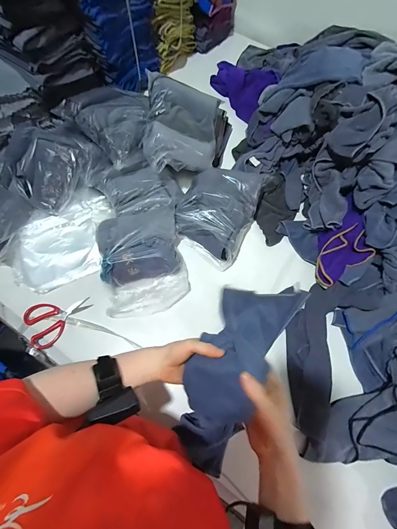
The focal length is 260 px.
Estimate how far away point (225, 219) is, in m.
0.589
